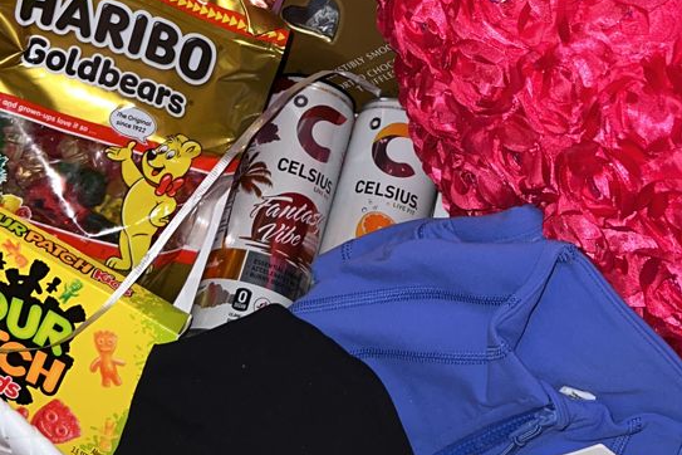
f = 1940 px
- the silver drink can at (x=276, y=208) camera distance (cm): 109.4
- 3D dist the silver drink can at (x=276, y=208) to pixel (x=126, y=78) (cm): 11.5
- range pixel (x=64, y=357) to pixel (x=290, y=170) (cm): 18.1
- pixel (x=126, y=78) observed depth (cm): 105.9
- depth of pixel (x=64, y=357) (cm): 99.1
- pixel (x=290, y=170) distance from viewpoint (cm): 111.2
